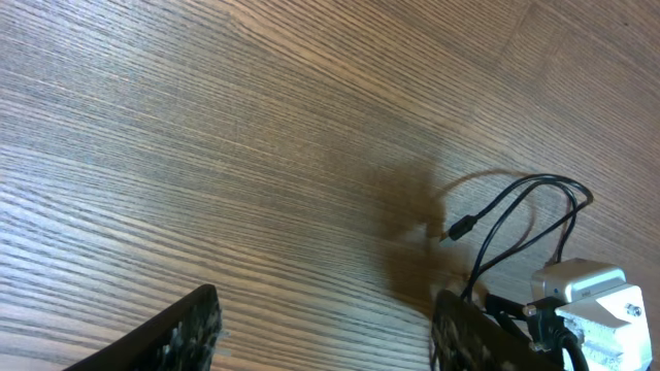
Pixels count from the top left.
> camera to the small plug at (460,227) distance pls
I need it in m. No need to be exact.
Estimated at 0.26 metres.
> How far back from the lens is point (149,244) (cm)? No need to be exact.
The depth is 20 centimetres.
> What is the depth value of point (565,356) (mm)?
About 169 millimetres.
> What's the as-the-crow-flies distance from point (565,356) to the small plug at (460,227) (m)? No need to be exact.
I'd say 0.11 metres.
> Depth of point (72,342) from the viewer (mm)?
Maybe 212 millimetres.
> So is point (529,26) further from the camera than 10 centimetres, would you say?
yep
